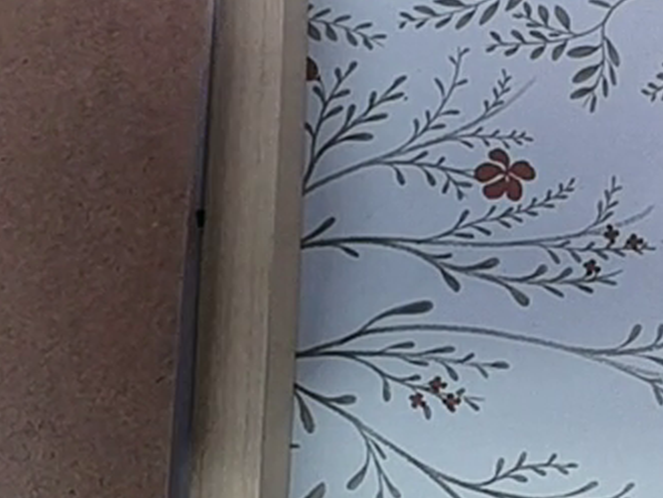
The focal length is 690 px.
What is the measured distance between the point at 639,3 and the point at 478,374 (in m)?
0.113

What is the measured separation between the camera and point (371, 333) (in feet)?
0.582

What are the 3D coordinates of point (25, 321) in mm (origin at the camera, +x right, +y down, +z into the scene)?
(-72, 17, 151)

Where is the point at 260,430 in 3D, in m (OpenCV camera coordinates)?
(-0.016, 0.042, 0.155)

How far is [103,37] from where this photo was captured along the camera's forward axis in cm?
16.5

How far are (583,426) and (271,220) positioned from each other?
3.67 inches

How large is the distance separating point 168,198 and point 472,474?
4.05 inches

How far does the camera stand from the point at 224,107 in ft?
0.558

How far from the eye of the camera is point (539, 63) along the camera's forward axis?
0.179 meters

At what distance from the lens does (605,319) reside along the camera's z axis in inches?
6.51

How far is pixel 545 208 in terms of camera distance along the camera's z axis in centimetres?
17.3

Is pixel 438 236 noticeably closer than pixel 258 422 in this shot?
No

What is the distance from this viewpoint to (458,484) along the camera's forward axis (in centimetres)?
16.7

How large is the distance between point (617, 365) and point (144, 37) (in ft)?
0.481

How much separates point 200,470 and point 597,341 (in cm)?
10.4

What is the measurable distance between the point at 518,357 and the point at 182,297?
0.085 metres

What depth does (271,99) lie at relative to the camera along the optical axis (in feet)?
0.548

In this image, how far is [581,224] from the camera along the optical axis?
0.170m

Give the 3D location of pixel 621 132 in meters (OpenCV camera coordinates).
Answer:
(0.078, -0.031, 0.171)

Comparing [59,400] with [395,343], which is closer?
[59,400]

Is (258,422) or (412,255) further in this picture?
(412,255)
